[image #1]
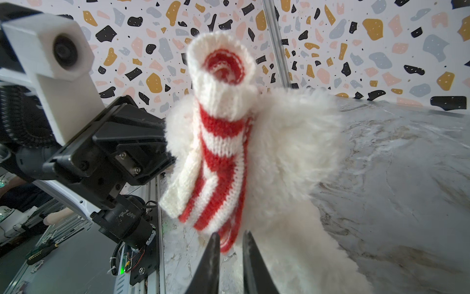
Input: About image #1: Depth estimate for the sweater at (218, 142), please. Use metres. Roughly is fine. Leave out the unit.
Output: 0.07
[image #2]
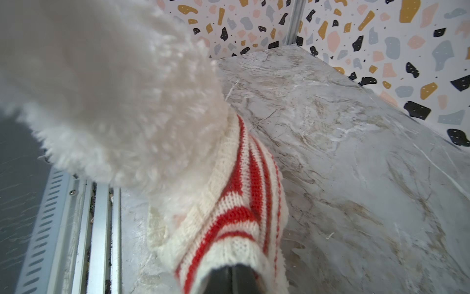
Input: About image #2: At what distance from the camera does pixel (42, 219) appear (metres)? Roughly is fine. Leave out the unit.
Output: 0.27
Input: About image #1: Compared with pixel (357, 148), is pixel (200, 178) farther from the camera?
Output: no
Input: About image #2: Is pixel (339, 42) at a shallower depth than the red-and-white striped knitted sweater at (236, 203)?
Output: no
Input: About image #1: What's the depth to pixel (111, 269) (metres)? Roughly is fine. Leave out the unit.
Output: 0.43
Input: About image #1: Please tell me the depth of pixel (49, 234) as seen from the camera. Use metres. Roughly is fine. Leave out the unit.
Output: 0.70
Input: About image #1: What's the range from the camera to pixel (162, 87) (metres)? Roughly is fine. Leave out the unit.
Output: 0.64
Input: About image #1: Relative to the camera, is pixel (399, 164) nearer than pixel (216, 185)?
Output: no
